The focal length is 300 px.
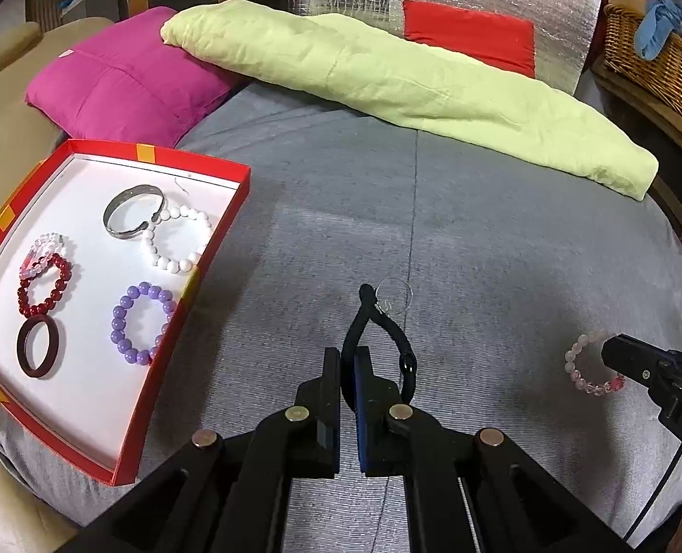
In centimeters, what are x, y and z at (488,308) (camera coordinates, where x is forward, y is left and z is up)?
(19.8, -10.9, -2.3)

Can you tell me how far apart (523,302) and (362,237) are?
14.1 centimetres

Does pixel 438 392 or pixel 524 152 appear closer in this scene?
pixel 438 392

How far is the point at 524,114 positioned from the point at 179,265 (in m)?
0.49

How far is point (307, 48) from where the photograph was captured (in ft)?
0.97

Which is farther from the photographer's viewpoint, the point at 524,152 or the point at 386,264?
the point at 524,152

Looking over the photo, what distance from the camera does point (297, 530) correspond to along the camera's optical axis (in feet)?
0.37

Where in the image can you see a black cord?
[380,330]

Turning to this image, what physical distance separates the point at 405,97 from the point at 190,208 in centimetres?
29.8

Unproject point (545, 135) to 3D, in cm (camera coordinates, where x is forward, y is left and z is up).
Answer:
(34.2, -32.2, 22.4)

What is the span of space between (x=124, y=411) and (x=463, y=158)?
418mm

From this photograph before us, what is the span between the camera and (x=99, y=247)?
0.19 metres

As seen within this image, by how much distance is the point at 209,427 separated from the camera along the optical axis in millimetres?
143

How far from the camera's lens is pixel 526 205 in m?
0.28

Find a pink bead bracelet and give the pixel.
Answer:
(587, 363)

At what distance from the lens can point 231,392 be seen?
0.516 feet

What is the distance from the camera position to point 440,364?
172mm

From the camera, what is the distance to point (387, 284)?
20.9 cm

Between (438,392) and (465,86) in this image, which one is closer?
(438,392)
